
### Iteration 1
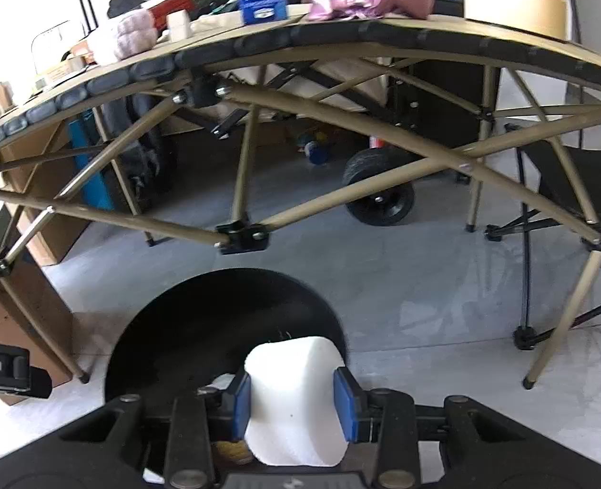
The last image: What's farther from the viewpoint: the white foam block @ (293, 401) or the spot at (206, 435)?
white foam block @ (293, 401)

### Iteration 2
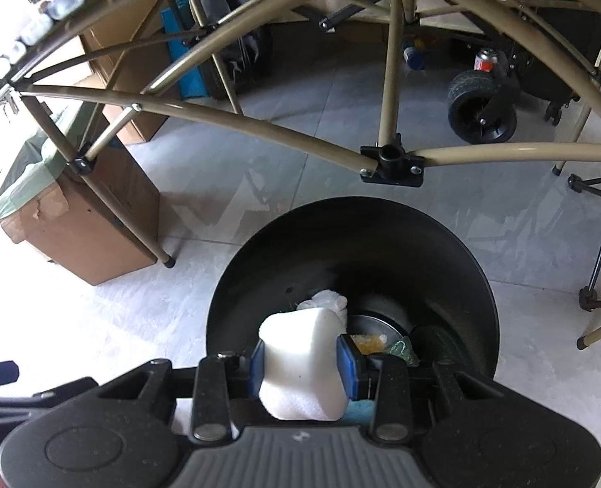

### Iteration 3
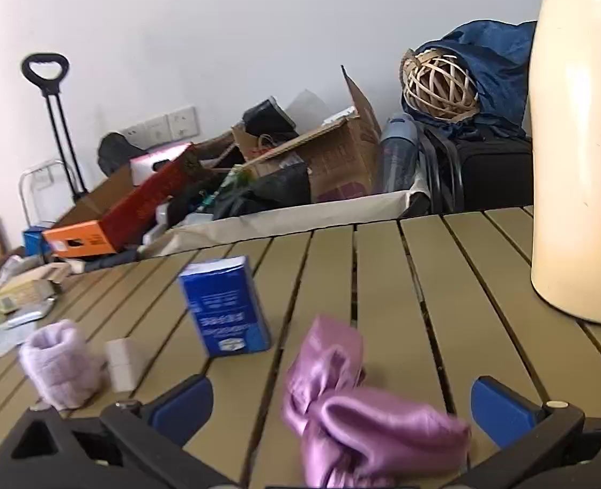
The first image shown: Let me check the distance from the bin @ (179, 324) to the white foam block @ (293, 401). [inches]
11.5
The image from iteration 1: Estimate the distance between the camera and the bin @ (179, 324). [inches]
14.4
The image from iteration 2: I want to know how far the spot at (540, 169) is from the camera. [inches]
22.1
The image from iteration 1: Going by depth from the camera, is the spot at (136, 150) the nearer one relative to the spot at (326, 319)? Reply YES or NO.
NO
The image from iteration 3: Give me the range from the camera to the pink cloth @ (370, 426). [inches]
6.3
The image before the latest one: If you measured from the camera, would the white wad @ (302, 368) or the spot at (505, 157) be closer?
white wad @ (302, 368)
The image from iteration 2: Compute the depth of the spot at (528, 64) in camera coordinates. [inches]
16.2
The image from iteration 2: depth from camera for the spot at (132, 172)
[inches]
23.2
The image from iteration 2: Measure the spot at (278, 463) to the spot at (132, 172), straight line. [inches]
26.9
